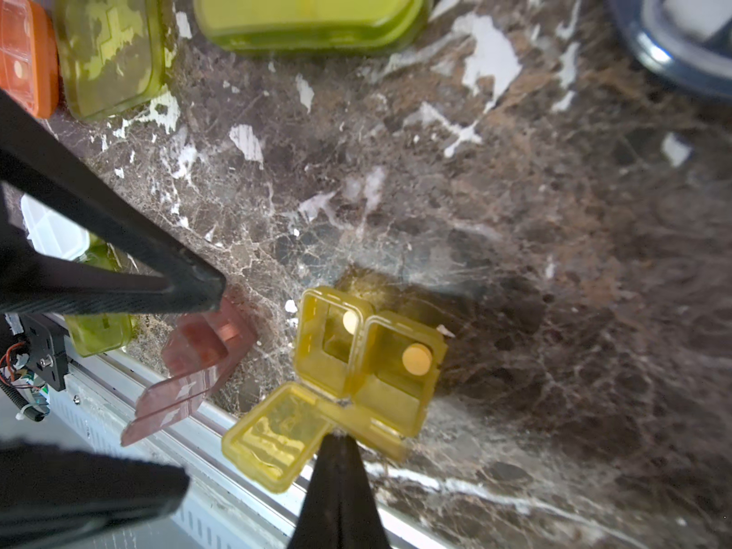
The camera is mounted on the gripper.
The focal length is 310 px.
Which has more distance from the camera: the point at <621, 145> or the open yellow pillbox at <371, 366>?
open yellow pillbox at <371, 366>
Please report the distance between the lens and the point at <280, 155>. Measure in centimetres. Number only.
14.1
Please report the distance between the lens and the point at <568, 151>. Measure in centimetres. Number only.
10.0
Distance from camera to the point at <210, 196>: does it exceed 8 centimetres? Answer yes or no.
Yes.
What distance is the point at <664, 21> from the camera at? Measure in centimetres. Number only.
7.5
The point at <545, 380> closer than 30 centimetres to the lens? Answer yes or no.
Yes.
